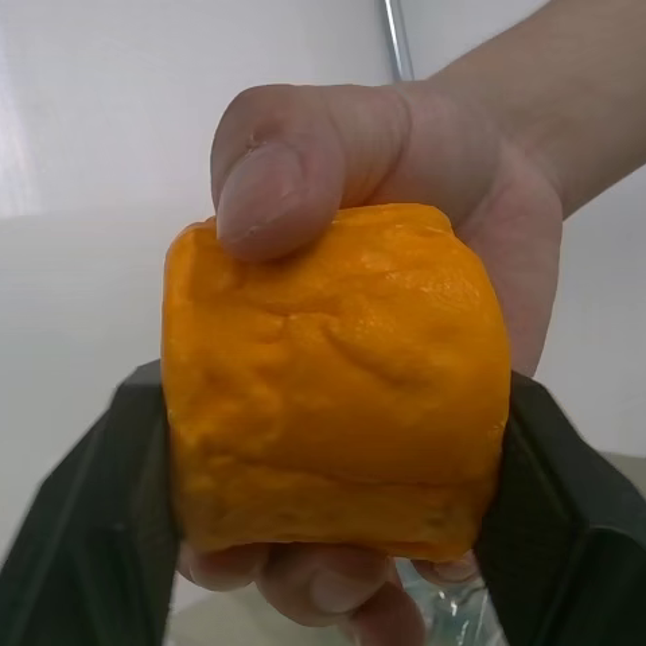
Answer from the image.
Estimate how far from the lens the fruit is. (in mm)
Approximately 71 millimetres
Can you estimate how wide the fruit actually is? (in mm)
Approximately 48 millimetres
